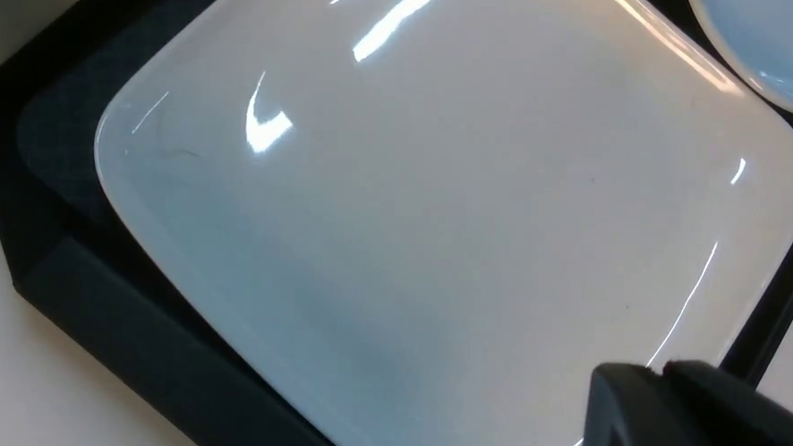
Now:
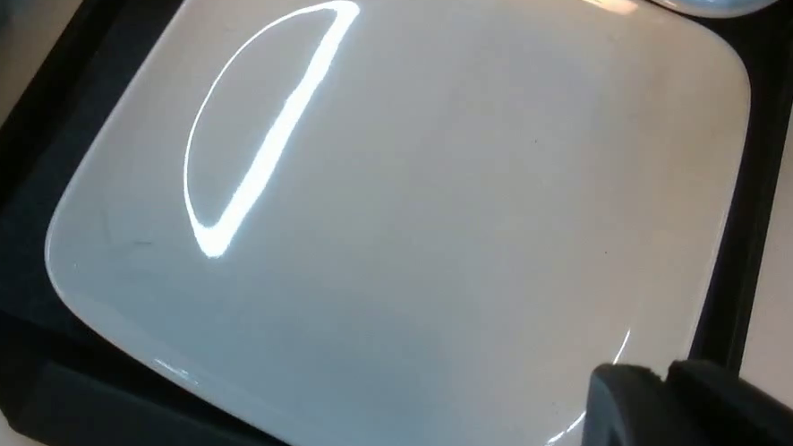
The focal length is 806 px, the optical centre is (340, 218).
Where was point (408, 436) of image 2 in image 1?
[389, 417]
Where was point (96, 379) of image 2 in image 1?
[108, 266]
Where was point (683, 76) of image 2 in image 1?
[750, 160]
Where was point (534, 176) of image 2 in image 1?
[581, 210]
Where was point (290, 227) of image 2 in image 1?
[334, 183]
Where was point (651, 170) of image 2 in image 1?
[693, 239]
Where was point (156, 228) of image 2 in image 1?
[205, 142]
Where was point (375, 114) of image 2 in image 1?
[447, 101]
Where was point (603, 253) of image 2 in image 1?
[625, 303]
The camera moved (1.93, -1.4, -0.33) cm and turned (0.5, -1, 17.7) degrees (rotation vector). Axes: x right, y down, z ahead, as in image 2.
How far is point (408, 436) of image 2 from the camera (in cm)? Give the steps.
Match in image 1: (389, 417)
Lens distortion: small
With the camera's turn undone = (389, 417) rotated by (-0.5, 1, -17.7) degrees = (463, 398)
Shift in x = 463 - 408 = 55 px
Pixels from centre = 463 - 340 = 123 px
Depth = (focal length × move right - pixels from centre × move ahead) / shift = (806 × 1.93 - 123 × (-0.33)) / 55 = (1555.58 - (-40.59)) / 55 = 1596.17 / 55 = 29.0 cm
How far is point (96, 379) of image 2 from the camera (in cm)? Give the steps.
Match in image 1: (108, 266)
Lens distortion: small
With the camera's turn undone = (108, 266) rotated by (-0.5, 1, -17.7) degrees = (149, 339)
Shift in x = 149 - 96 = 53 px
Pixels from centre = 149 - 340 = -191 px
Depth = (focal length × move right - pixels from centre × move ahead) / shift = (806 × 1.93 - (-191) × (-0.33)) / 53 = (1555.58 - 63.03) / 53 = 1492.55 / 53 = 28.2 cm
